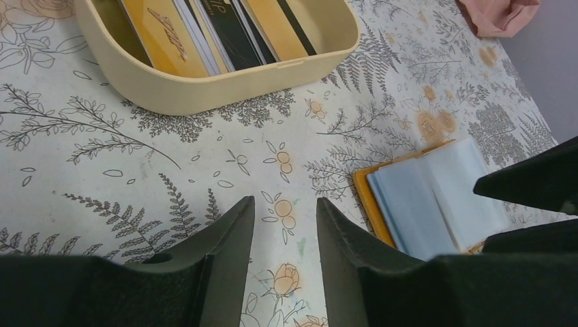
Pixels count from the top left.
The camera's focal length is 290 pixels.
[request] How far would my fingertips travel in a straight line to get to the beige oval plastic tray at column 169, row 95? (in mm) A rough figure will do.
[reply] 81 mm
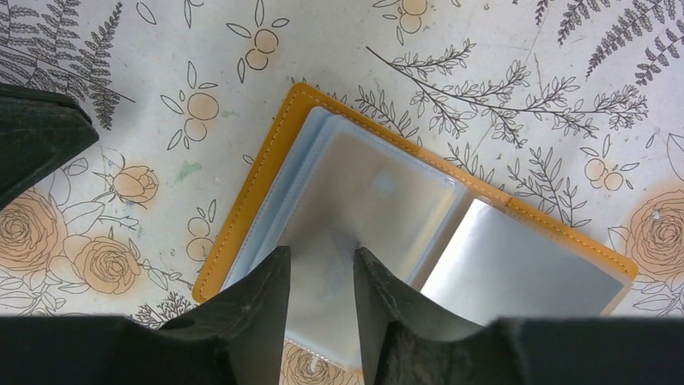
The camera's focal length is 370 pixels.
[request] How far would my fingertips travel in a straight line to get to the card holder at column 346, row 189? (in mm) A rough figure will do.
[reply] 29 mm
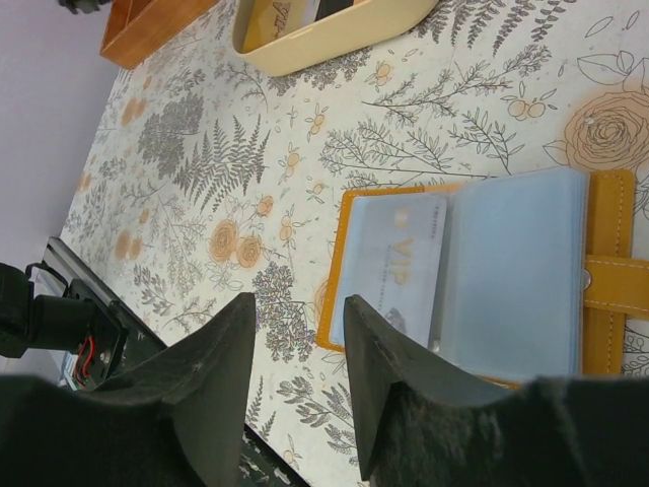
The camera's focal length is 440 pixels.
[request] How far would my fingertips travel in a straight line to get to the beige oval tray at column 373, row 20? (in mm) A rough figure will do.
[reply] 219 mm
